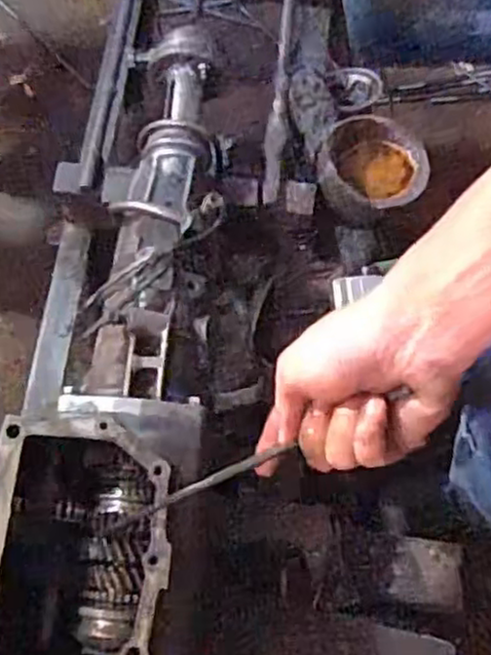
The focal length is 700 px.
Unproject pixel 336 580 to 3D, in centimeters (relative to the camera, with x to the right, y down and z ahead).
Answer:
(14.1, 39.0, 112.6)

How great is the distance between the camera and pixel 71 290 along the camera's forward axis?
0.817 meters

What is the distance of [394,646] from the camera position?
1290 millimetres

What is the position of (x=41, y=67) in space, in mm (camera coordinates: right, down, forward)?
(-508, -649, 1690)

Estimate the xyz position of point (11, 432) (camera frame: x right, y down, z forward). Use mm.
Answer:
(-190, 83, 567)

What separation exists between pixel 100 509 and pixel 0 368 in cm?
92.6

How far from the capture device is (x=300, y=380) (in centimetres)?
36.9

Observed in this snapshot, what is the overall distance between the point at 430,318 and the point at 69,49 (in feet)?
5.251

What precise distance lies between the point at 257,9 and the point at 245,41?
0.046m

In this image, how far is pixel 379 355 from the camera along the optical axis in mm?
346

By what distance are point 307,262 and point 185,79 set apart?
0.248 meters

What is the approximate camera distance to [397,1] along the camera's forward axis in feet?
4.818

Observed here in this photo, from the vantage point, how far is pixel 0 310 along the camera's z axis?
150.3cm

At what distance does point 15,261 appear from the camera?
62.77 inches

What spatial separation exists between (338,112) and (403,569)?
2.327 feet

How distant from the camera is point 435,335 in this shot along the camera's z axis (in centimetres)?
33.9

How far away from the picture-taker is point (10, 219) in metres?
1.624

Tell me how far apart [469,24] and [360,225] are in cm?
96.8

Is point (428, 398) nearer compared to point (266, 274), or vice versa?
point (428, 398)
